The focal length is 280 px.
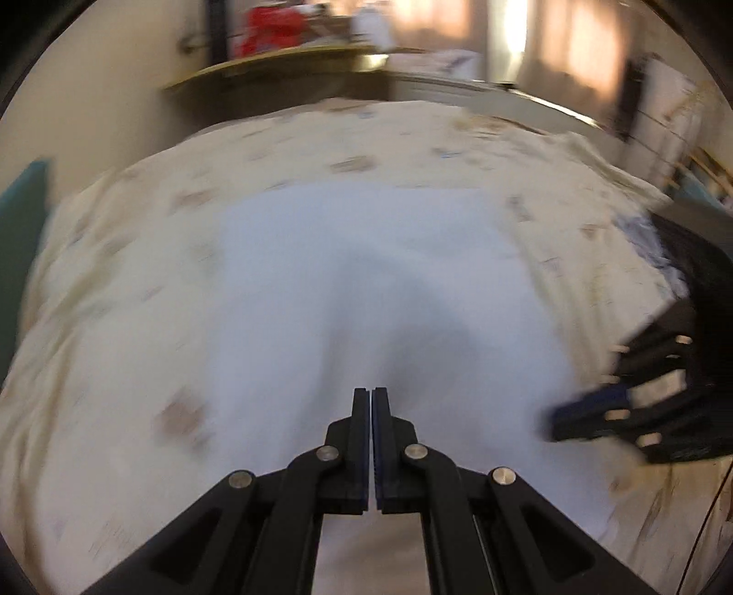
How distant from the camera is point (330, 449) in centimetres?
8.2

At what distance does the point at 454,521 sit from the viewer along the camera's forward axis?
0.05 meters

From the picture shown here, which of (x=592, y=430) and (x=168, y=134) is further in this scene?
(x=168, y=134)

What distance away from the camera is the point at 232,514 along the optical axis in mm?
53

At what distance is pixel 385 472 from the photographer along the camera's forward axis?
0.07 metres

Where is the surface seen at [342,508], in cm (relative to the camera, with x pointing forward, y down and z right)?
(6.8, 5.5, -0.7)

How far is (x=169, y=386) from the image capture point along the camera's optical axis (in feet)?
0.56

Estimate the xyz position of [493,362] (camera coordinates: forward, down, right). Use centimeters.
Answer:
(19.8, 3.2, 9.4)

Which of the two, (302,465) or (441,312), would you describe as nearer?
(302,465)

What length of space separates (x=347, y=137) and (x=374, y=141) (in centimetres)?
5.5

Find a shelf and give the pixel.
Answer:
(284, 68)

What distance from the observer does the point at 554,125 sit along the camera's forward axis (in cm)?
134.5

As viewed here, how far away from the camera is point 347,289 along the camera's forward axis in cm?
21.6

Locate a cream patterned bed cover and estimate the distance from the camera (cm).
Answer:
[320, 142], 43.6 cm

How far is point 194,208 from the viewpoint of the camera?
30.2 cm

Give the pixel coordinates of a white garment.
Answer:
[358,274]

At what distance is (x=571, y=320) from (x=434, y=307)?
147 millimetres

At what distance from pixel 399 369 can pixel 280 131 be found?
56.0cm

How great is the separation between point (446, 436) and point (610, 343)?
20.9 centimetres

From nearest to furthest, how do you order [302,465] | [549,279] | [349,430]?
[302,465] < [349,430] < [549,279]
